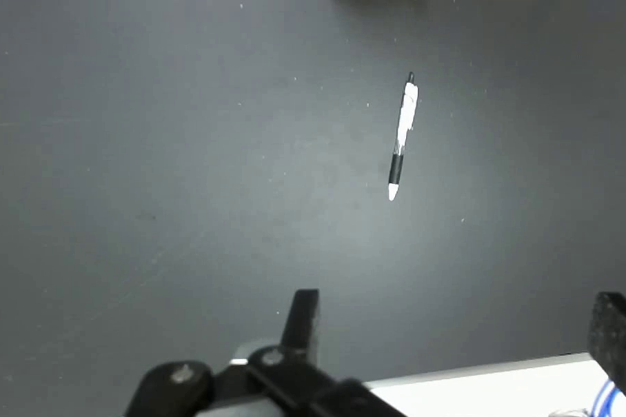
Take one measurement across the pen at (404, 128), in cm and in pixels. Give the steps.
Real size ≈ 14.1 cm
Edge pixels: (391, 201), (414, 75)
Size in pixels = √((414 - 391)² + (201 - 75)²) = 128 px
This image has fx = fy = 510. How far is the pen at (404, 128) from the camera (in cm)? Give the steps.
Depth = focal length · real size / size in pixels = 510 · 14.1 / 128 = 56.2 cm
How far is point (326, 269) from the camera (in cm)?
62.8
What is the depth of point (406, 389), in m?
0.715
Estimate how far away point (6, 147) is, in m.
0.537
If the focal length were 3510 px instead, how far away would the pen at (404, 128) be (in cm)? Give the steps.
Depth = focal length · real size / size in pixels = 3510 · 14.1 / 128 = 386.6 cm
